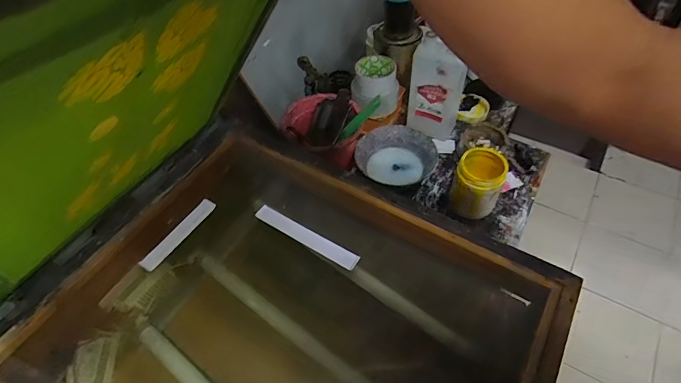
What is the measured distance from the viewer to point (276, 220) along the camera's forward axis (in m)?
0.56

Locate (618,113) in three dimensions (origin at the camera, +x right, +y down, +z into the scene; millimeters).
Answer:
(168, -47, 239)

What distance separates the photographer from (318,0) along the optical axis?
39.92 inches

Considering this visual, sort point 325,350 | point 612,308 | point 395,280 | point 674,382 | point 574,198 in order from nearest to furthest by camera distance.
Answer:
point 325,350, point 395,280, point 674,382, point 612,308, point 574,198

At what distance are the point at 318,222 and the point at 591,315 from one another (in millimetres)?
1162

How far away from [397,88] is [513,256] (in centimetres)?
44.5

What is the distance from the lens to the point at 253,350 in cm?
56.8

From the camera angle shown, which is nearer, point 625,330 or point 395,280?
point 395,280

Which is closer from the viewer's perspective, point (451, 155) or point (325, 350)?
point (325, 350)

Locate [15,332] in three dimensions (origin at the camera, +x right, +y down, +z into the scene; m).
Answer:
(-0.394, 0.171, 0.480)

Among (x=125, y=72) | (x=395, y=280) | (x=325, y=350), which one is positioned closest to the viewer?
(x=125, y=72)

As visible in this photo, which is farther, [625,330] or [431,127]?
[625,330]

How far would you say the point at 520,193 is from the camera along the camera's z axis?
756mm

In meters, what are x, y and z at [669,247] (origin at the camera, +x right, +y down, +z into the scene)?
(1.224, 0.210, 1.473)

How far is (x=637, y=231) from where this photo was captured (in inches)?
58.50

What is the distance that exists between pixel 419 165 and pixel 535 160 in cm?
22.9

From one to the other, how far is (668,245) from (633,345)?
0.45 metres

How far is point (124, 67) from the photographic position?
0.24m

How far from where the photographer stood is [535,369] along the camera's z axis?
455 mm

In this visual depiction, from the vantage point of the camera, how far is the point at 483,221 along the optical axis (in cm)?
72.7

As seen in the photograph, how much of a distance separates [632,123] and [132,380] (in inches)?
26.99

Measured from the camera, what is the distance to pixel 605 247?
5.170 feet

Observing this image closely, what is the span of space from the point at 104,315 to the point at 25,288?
0.12m
